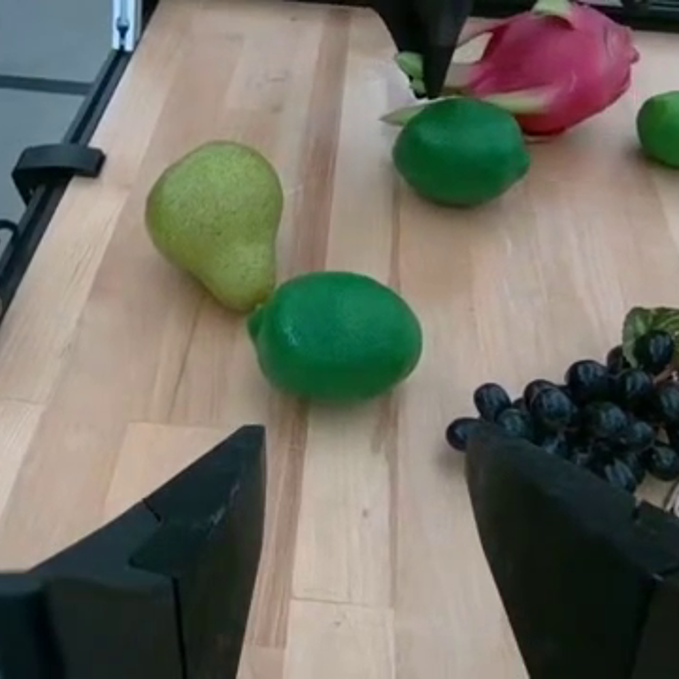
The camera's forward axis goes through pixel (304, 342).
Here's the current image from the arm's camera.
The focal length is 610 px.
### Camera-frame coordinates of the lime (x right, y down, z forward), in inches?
(3.8, -4.7, 15.0)

